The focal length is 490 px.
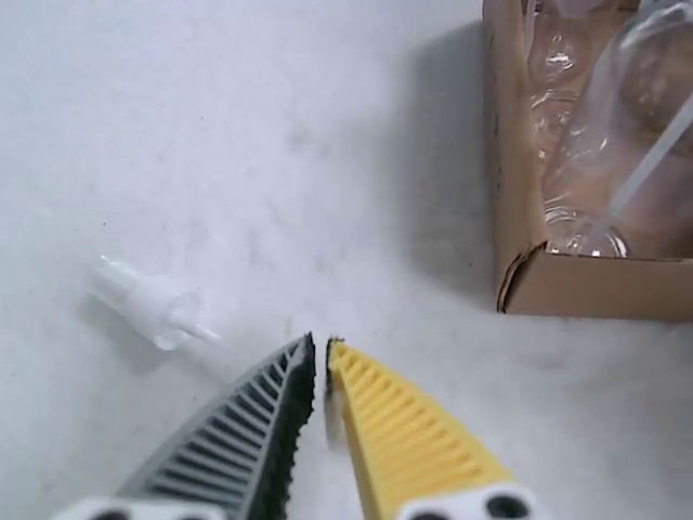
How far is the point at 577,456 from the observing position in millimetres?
162

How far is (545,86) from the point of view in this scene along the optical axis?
21.1cm

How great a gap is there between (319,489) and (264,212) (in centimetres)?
10.7

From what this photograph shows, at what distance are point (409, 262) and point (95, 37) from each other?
0.201m

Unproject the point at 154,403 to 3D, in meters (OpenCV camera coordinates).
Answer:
(-0.065, 0.053, 0.176)

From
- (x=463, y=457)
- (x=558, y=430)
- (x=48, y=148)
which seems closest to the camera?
(x=463, y=457)

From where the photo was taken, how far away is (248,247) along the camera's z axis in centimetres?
19.9

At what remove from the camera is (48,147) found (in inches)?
8.88

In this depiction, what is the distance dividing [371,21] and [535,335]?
16.9 cm

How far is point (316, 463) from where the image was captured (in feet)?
0.542

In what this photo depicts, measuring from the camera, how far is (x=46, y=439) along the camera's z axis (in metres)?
0.173

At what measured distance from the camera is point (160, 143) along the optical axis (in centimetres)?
22.5

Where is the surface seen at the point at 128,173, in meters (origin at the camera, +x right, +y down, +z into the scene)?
(-0.092, -0.036, 0.219)

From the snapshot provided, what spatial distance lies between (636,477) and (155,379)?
0.166 m

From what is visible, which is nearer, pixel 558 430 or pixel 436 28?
pixel 558 430

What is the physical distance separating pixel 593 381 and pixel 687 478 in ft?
0.132

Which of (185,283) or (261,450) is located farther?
(185,283)

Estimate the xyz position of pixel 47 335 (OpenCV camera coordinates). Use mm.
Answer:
(-110, 30, 188)

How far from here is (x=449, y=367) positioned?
6.89 inches

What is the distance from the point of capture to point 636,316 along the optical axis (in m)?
0.173

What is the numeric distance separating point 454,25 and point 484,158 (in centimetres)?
7.8

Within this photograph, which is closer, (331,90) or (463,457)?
(463,457)

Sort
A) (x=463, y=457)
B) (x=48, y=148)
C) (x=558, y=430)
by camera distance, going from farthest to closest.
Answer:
1. (x=48, y=148)
2. (x=558, y=430)
3. (x=463, y=457)
